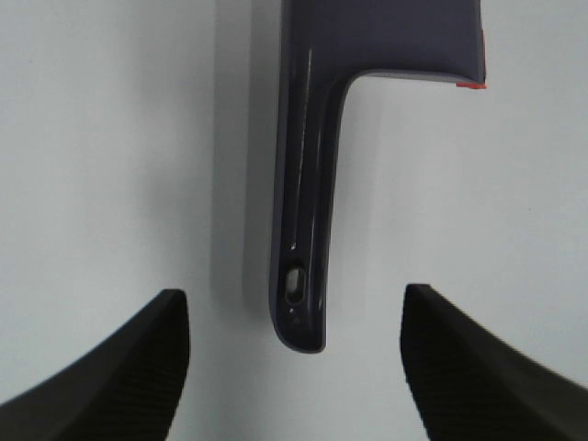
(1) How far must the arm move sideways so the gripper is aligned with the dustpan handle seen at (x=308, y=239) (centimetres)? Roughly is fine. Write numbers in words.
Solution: One centimetre to the right.
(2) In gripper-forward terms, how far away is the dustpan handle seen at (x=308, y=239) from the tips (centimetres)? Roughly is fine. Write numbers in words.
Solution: Thirteen centimetres.
